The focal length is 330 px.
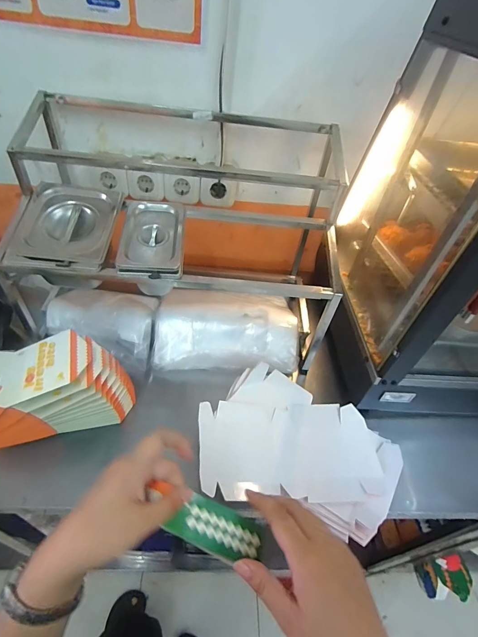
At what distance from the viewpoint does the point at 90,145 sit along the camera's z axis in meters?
0.74

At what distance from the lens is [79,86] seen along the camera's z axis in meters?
0.68

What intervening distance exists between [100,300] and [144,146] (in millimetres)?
361

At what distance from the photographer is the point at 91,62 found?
2.144ft

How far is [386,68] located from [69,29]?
0.59m

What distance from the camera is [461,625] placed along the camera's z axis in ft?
3.34

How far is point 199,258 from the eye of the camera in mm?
937

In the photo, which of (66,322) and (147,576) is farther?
(147,576)

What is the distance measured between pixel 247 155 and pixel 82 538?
0.77 meters

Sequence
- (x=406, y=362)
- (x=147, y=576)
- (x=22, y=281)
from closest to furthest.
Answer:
(x=406, y=362) → (x=22, y=281) → (x=147, y=576)

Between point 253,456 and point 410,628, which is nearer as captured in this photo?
point 253,456

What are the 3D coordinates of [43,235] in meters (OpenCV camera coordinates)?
(-0.348, -0.144, 0.583)

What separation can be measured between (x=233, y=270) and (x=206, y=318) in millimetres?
285

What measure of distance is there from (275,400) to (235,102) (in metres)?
0.60

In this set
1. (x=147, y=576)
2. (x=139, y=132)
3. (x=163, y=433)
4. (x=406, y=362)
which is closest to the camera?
(x=163, y=433)

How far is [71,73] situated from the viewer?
26.05 inches

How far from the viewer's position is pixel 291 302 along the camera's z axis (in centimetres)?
92.0

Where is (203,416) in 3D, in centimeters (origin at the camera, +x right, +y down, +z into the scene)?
(-6.4, 17.6, 57.2)

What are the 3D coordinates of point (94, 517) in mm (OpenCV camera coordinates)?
(-110, 151, 237)

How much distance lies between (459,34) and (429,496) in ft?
2.53

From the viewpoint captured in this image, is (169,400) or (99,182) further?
(169,400)

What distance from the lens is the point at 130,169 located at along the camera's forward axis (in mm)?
725

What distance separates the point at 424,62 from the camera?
1.743 feet
